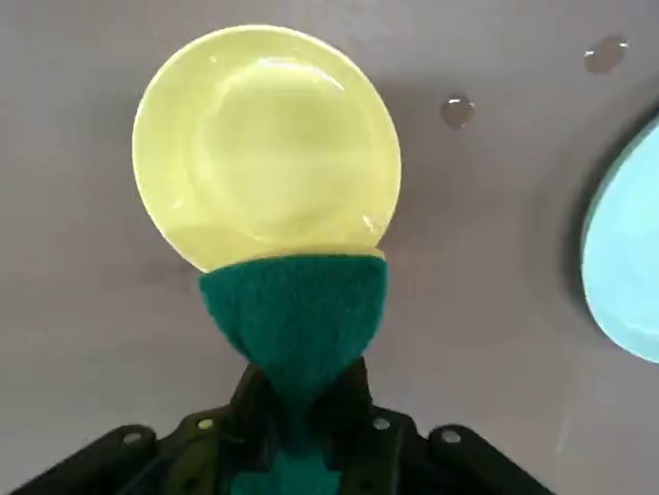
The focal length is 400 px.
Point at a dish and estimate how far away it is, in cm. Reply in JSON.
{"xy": [266, 139], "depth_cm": 20.7}
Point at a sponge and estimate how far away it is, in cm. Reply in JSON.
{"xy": [296, 321], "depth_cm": 12.7}
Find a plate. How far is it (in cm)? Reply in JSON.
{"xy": [627, 259], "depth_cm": 23.4}
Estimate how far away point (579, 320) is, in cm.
25.8
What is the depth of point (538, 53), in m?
0.194
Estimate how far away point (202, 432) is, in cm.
9.9
